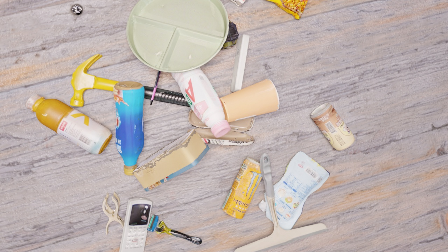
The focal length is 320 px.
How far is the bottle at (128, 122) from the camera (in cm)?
72.9
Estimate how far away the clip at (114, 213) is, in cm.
77.1
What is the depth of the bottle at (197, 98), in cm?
71.8
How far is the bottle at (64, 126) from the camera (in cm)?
72.4
